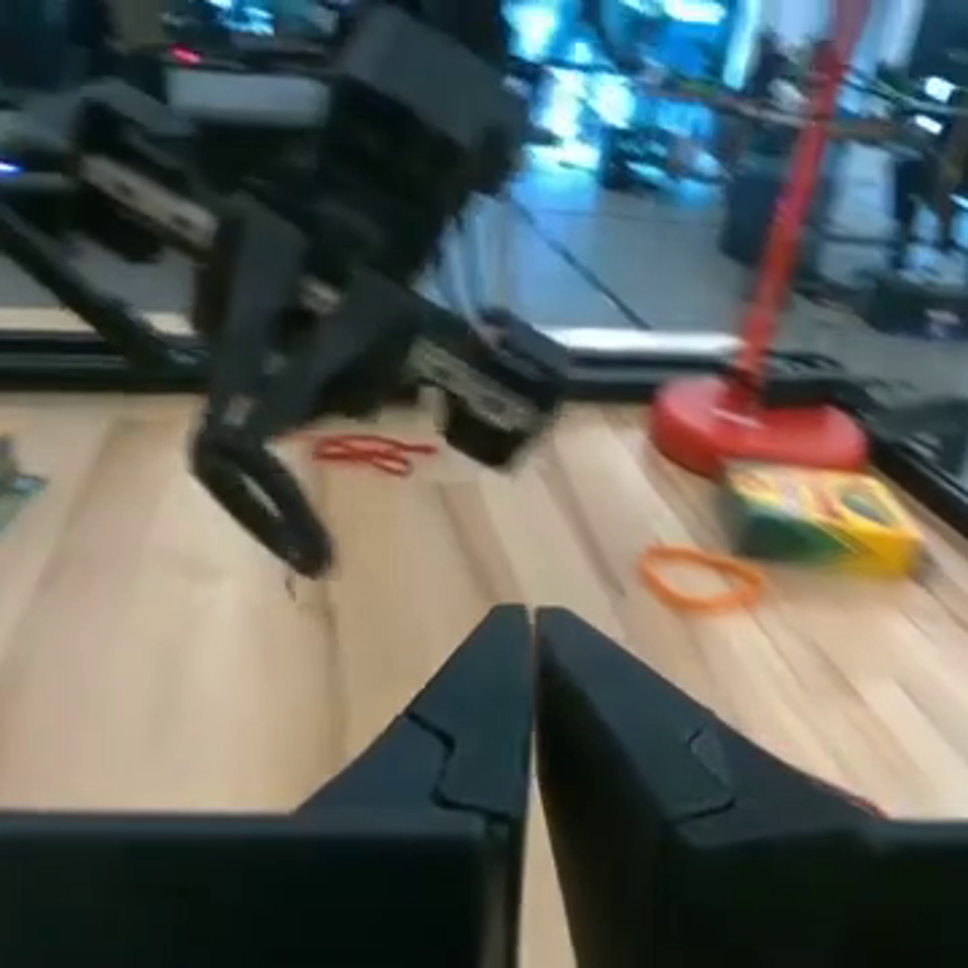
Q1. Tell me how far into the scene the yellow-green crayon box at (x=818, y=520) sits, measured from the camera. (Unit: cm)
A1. approx. 47.5 cm

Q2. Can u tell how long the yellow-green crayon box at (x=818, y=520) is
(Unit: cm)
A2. approx. 10.3 cm

